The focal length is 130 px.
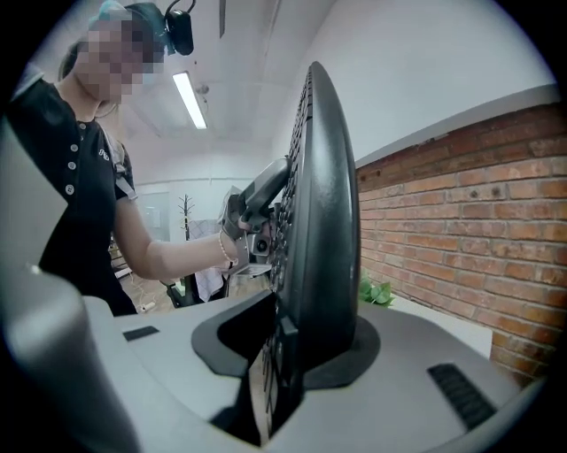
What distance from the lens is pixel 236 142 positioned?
109.47 inches

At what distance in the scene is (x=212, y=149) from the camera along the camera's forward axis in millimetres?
2623

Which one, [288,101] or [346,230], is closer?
[346,230]

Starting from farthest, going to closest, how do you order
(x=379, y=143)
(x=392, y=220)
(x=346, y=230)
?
(x=392, y=220) → (x=379, y=143) → (x=346, y=230)

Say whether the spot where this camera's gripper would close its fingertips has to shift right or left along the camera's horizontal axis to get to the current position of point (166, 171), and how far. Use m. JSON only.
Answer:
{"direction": "left", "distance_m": 2.727}

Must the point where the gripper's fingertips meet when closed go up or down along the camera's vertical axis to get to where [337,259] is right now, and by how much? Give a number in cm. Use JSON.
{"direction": "up", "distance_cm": 3.8}

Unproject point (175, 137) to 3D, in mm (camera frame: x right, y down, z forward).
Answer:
(-2530, -2001, 2222)

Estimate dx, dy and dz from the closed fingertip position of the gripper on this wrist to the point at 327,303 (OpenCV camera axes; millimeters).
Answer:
(25, -19, -54)

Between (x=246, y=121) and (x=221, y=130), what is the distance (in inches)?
24.17

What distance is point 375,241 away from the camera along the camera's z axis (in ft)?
2.193

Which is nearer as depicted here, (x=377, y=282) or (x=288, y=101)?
(x=377, y=282)

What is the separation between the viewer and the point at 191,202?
2586 mm

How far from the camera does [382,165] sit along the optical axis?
0.591 metres

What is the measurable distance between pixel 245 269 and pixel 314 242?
6.73 inches

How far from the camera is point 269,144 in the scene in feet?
9.926

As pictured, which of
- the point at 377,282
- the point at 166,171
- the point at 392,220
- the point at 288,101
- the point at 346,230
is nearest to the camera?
the point at 346,230

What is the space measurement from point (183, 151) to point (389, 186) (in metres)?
3.726

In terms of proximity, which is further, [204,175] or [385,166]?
[204,175]

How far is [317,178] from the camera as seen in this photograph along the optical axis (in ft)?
0.225

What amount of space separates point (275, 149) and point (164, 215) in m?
2.856

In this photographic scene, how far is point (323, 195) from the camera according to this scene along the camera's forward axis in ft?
0.215

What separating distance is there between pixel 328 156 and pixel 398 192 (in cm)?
68.8

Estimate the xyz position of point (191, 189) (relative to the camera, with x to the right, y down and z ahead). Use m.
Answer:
(-2.102, -0.782, 2.569)

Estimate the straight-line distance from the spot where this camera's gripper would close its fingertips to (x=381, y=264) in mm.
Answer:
745

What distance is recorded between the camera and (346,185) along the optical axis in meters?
0.066

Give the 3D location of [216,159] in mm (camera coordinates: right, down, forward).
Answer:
(-1599, -1494, 2691)

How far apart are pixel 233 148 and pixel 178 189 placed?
157.6 cm
